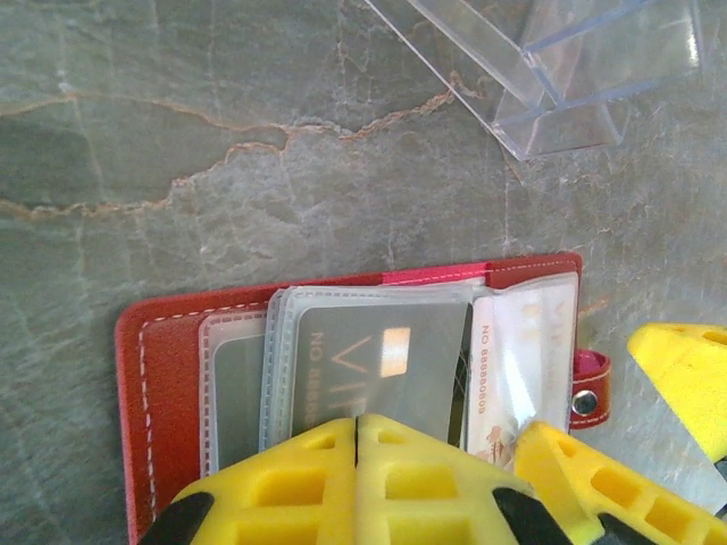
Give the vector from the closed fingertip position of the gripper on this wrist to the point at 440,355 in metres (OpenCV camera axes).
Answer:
(0.020, -0.013, 0.022)

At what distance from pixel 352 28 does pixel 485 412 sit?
10.7 cm

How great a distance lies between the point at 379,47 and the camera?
0.328 feet

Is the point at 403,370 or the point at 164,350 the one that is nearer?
the point at 164,350

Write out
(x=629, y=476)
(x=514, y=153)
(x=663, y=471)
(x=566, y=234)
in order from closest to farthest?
1. (x=629, y=476)
2. (x=514, y=153)
3. (x=566, y=234)
4. (x=663, y=471)

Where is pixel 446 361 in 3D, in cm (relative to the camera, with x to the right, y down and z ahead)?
(2.3, 2.3, 11.8)

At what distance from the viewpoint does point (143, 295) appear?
7.6 cm

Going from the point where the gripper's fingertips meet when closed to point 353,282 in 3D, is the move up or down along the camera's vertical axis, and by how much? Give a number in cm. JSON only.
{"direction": "up", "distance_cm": 3.3}

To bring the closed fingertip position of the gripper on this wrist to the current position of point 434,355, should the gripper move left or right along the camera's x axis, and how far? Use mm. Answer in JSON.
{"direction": "right", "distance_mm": 18}

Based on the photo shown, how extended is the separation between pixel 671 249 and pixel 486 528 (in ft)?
0.839

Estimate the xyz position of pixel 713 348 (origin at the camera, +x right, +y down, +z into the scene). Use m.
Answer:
(0.145, 0.030, 0.180)

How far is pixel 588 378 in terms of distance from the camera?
0.166m

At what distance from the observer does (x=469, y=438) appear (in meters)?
0.128

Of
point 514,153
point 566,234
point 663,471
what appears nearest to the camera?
point 514,153

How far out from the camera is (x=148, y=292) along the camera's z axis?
7.7cm

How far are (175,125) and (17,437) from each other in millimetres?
55

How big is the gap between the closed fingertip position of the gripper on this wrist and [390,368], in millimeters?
18

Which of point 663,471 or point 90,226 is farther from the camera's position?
point 663,471

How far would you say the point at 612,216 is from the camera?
193mm

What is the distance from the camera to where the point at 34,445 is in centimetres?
6.9

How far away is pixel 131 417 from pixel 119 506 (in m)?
0.017

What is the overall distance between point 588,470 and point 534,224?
0.078m

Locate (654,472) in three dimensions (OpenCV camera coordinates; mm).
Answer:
(197, 133, 294)

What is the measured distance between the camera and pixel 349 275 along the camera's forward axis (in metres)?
0.104

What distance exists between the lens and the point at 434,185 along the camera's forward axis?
0.387 feet

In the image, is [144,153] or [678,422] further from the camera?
[678,422]

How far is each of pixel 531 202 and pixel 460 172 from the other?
3.9 cm
